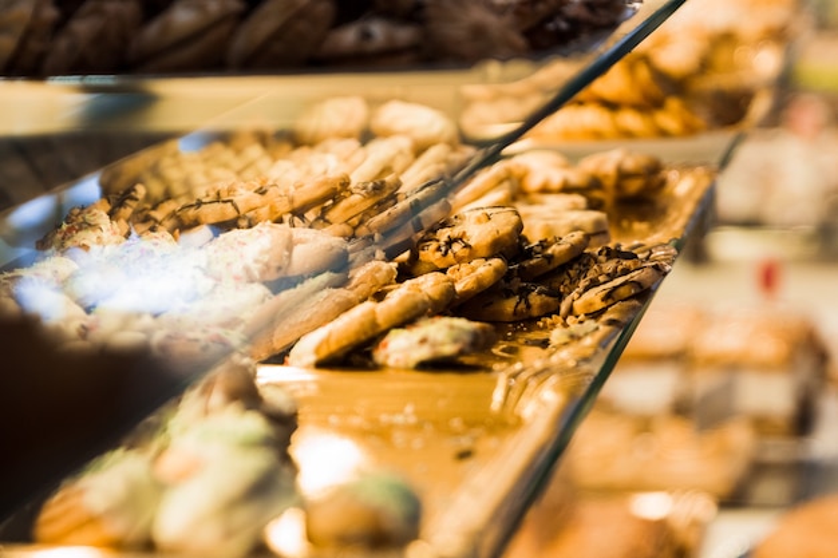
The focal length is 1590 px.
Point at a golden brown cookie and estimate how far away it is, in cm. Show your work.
Location: (469, 238)
Edges: (412, 258), (521, 221)
Apparent size = sqrt((521 - 412)^2 + (258 - 221)^2) = 115 px
Physical size: about 5.7 cm
Distance from the camera = focal length * physical size / apparent size = 1590 * 5.7 / 115 = 78.8 cm
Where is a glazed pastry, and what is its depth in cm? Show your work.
Location: (374, 319)
Edges: (288, 361), (453, 281)
Apparent size = sqrt((453 - 288)^2 + (361 - 281)^2) = 183 px
Physical size: about 8.0 cm
Distance from the camera = focal length * physical size / apparent size = 1590 * 8.0 / 183 = 69.5 cm
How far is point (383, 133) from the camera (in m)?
0.706
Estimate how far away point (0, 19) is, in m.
0.795
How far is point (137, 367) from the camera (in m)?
0.565
